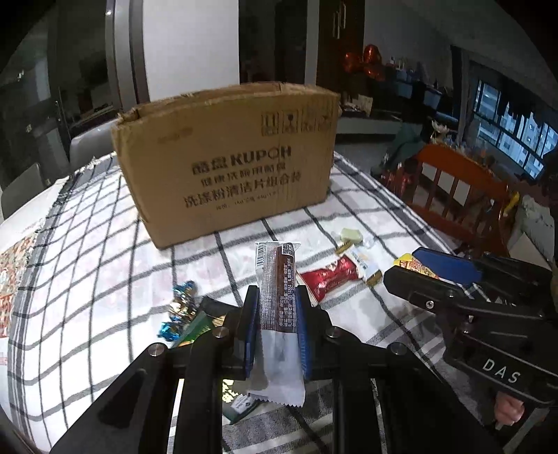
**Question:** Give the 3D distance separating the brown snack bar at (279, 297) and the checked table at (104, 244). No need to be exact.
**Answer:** 11 inches

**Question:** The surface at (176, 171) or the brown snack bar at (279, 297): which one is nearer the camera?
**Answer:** the brown snack bar at (279, 297)

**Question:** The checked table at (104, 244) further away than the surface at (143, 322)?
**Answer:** yes

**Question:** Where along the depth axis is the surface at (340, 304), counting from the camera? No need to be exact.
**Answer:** 7 inches

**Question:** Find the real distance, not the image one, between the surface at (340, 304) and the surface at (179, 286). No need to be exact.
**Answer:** 6 inches

